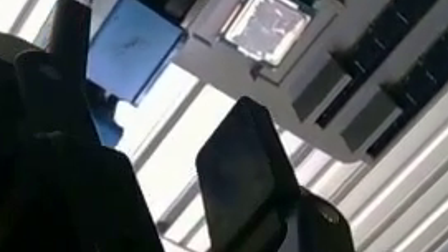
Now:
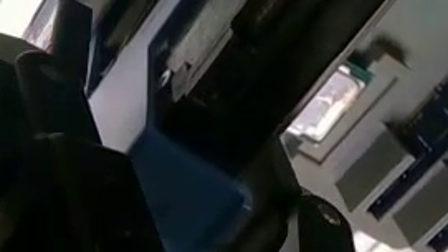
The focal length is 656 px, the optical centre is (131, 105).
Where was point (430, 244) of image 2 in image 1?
[368, 151]
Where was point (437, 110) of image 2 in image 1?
[370, 40]
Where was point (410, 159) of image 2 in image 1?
[348, 78]
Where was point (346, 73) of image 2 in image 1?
[294, 8]
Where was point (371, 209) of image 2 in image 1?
[317, 121]
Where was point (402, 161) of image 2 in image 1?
[341, 80]
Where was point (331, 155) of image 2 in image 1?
[286, 77]
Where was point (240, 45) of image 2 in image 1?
out of view
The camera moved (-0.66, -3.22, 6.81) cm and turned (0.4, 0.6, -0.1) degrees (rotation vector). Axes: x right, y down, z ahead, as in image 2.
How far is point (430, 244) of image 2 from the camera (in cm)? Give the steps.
Match in image 1: (368, 151)
Lens distortion: small
Corrected for the turn = (368, 151) rotated by (-0.4, -0.6, 0.1) degrees = (360, 156)
Parallax in y = 156 − 244 = -88 px
Pixels from centre = 156 − 105 = 51 px
Depth = (focal length × move down − pixels from centre × move ahead) / parallax = (656 × (-3.22) − 51 × 6.81) / (-88) = (-2112.32 − 347.31) / (-88) = -2459.63 / (-88) = 28.0 cm
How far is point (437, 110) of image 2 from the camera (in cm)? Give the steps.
Match in image 1: (370, 40)
Lens distortion: small
Corrected for the turn = (370, 40) rotated by (-0.4, -0.6, 0.1) degrees = (362, 45)
Parallax in x = 362 − 437 = -75 px
Pixels from centre = 362 − 131 = 231 px
Depth = (focal length × move right − pixels from centre × move ahead) / parallax = (656 × (-0.66) − 231 × 6.81) / (-75) = (-432.96 − 1573.11) / (-75) = -2006.07 / (-75) = 26.7 cm
